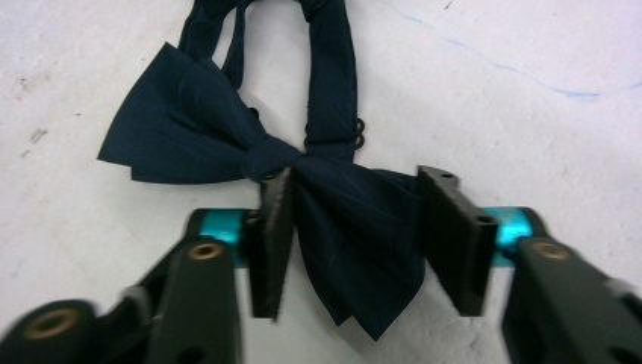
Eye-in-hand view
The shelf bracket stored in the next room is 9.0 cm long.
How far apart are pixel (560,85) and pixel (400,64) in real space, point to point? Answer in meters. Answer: 0.056
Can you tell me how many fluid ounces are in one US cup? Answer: There are 8 US fluid ounces in one US cup.
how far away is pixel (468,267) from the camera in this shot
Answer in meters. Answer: 0.067
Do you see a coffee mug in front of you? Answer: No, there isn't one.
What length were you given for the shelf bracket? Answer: 9.0 cm
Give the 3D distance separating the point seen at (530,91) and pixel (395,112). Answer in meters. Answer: 0.047
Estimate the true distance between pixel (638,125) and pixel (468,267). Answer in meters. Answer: 0.090
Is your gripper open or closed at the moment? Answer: My gripper is open, with a clear gap between its two fingers.
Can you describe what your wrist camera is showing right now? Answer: A dark navy bow tie with an adjustable neck strap lies on a whitish surface that has some brown smudges and a faint blue line. My two black gripper fingers, with bright teal parts, reach in from the bottom of the view around one side of the bow.
